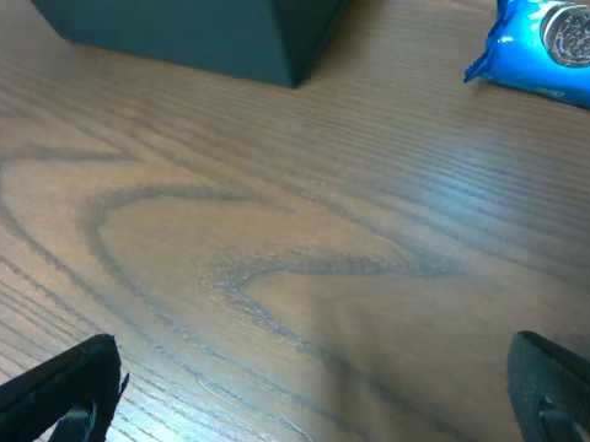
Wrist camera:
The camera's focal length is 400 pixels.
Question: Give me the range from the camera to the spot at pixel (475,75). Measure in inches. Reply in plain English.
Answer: The depth is 8.4 in.

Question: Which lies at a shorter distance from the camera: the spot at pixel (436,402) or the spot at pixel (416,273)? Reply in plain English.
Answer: The spot at pixel (436,402), it seems.

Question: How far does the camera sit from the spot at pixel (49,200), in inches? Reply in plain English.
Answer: Roughly 9.6 in.

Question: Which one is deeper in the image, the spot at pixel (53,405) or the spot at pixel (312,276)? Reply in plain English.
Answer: Farther: the spot at pixel (312,276)

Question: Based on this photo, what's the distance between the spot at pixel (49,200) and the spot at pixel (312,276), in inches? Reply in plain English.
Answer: That's roughly 6.7 in.

